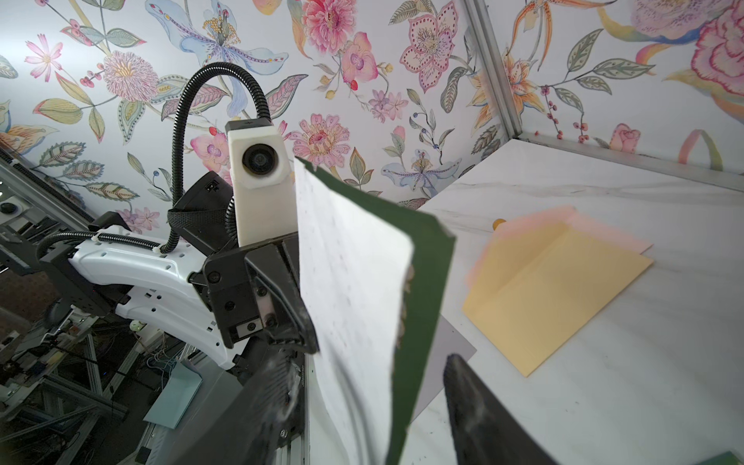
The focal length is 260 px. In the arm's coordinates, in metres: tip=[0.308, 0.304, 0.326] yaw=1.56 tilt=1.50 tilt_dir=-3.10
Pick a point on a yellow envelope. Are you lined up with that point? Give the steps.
Yellow envelope: at (555, 290)
Where the gripper would land if lowered straight down: below the image
Offset right in the image ≈ 0.142 m
Offset up in the image ≈ 0.228 m
Image right, in the arm's axes = (cos(yaw), sin(yaw)) = (cos(1.56), sin(1.56)) = (0.011, 1.000)
Image up, in the arm's axes = (-sin(yaw), cos(yaw)) = (-1.000, 0.011)
Move = offset right · image right + offset up · image up = 0.142 · (0.011, 1.000) + 0.228 · (-1.000, 0.011) = (-0.226, 0.145) m
New position = tip + move = (0.308, 0.304) + (-0.226, 0.145) = (0.082, 0.449) m
Length of the move = √((-0.226)² + 0.145²) = 0.269 m
Lined up (within 0.02 m)? 0.269 ≥ 0.02, so no
